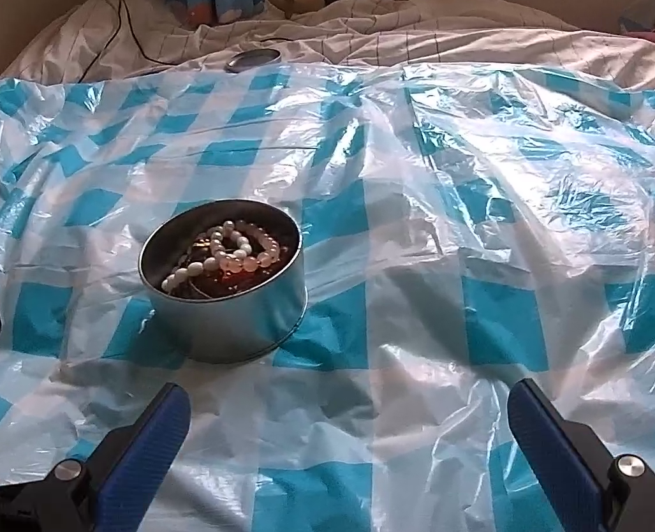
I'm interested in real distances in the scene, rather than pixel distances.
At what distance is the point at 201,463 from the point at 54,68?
29.59 inches

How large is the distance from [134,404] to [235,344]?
6.8cm

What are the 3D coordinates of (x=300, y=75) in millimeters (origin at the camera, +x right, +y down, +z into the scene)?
(-44, -294, 557)

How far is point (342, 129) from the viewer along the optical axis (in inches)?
15.62

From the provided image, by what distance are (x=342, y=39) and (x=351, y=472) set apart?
0.735 metres

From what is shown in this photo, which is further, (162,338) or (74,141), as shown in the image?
(74,141)

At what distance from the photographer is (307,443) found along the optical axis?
17.8cm

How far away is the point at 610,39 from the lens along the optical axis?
593 mm

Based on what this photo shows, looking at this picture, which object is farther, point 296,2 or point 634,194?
point 296,2

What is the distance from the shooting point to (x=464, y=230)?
252 millimetres

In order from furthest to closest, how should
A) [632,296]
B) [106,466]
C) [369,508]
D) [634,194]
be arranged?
[634,194], [632,296], [369,508], [106,466]

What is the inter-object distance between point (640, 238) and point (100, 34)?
939 mm

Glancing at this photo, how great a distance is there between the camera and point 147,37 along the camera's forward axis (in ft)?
2.307

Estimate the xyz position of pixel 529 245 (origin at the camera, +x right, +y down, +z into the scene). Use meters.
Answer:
(0.137, -0.015, 0.243)

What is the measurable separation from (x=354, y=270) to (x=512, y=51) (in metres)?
0.592

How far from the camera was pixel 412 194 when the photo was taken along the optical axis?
0.929 ft

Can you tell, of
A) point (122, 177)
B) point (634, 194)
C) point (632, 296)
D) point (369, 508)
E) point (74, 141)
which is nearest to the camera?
point (369, 508)

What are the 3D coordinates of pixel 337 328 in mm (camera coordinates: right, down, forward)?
(5, 35, 217)

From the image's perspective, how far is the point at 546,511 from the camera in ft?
0.387

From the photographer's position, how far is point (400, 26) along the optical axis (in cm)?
72.2

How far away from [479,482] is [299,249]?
0.150 m

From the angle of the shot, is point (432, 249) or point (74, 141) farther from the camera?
point (74, 141)

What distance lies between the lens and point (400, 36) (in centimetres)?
64.2
